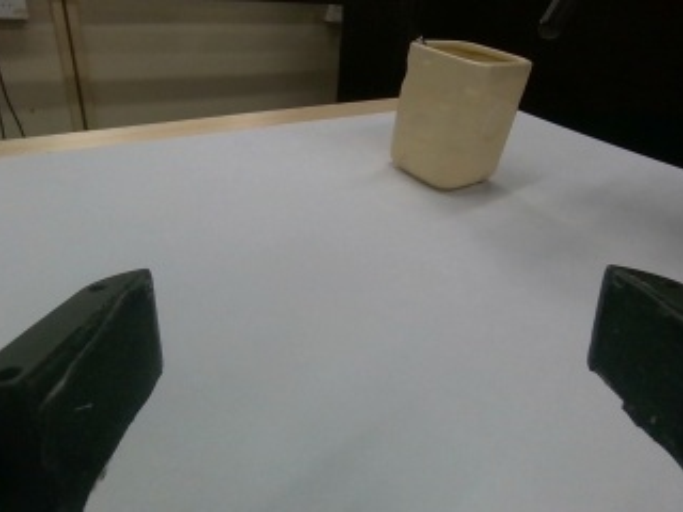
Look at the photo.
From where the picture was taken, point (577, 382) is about 0.24 metres away.
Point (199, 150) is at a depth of 0.41 metres.
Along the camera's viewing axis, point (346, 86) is 1.47 metres out.
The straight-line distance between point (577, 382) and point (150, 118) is 1.55 metres.
